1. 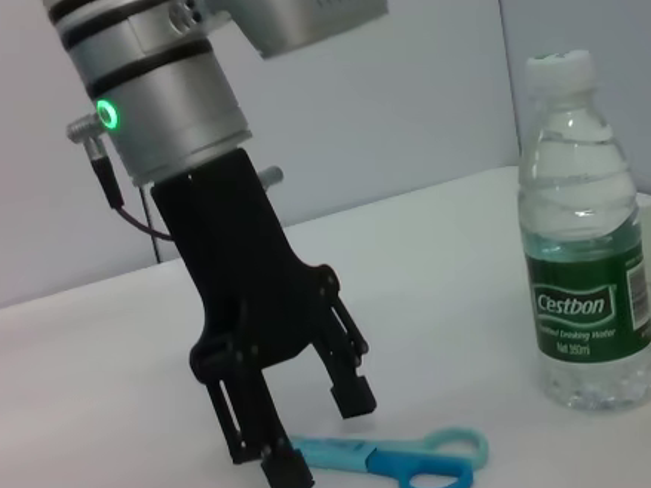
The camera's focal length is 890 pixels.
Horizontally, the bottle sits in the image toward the right.
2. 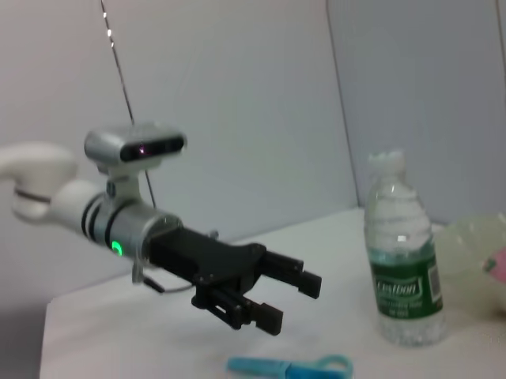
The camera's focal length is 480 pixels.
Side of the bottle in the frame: right.
